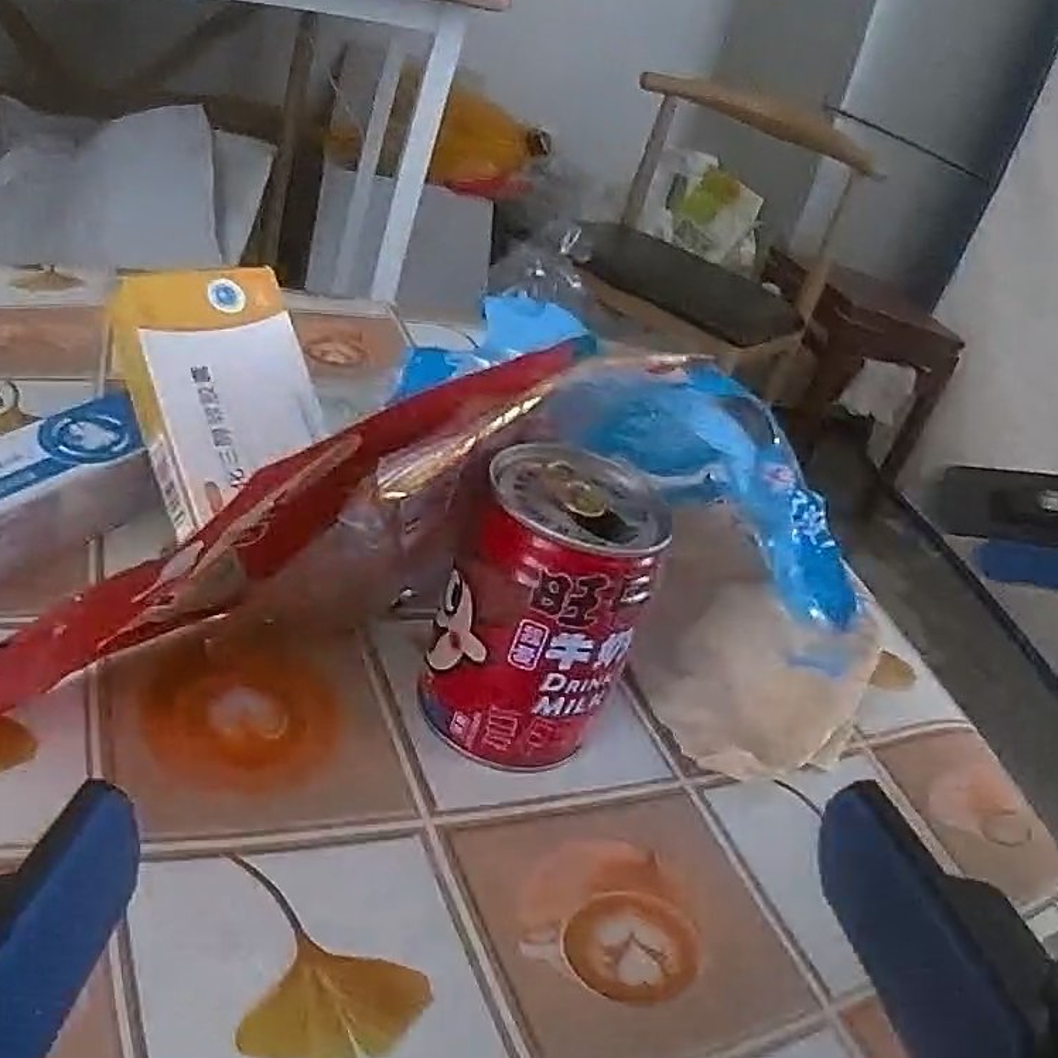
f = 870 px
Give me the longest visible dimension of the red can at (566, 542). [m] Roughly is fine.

Looks like 0.10 m.

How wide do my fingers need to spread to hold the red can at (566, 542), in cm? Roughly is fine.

6 cm, roughly.

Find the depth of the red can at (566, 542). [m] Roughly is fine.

About 0.24 m from the camera.

